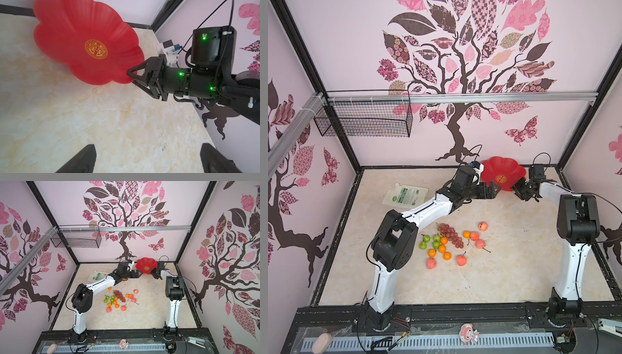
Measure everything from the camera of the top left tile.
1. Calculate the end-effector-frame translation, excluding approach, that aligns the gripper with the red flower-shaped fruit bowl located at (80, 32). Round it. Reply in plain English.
About 7in left and 3in up.
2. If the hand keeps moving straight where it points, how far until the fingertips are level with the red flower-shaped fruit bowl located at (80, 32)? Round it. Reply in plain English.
11in in the pointing direction.
